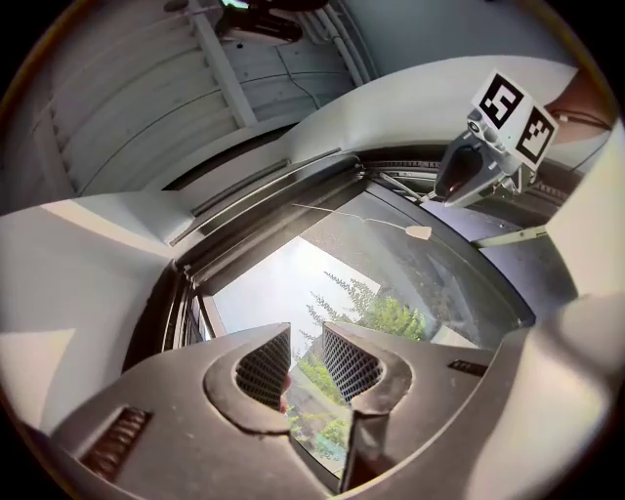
Does the photo show a slim bar? (yes/no) yes
How far from the camera would you say the spot at pixel <187, 318> is? Measure in centimetres. 22.6 centimetres
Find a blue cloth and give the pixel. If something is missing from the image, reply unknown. unknown
